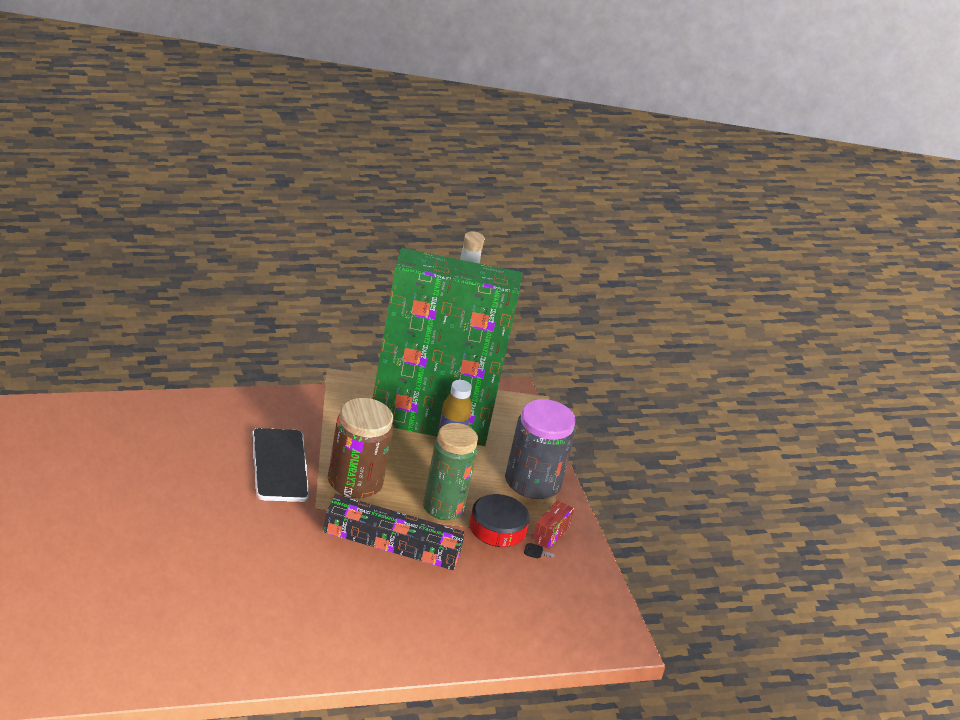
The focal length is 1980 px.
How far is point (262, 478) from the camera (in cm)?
290.4
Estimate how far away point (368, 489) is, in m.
2.904
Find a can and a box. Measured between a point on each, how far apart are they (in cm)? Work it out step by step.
Can: at (499, 520), depth ≈ 287.6 cm
Box: at (393, 532), depth ≈ 281.3 cm
Gap across the image ≈ 15.1 cm
Depth gap = 287.6 − 281.3 = 6.3 cm
Straight-line distance = √(gap across the image² + depth gap²) = √(15.1² + 6.3²) = 16.4 cm
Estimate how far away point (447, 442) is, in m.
2.829
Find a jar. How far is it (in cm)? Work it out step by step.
Pixel: (450, 471)
Edge pixels: (441, 519), (460, 423)
Apparent span = √((460 − 441)² + (519 − 423)²) = 98 px
True span ≈ 14.9 cm
Depth = focal length × true span / apparent span = 1980 × 14.9 / 98 = 301.0 cm
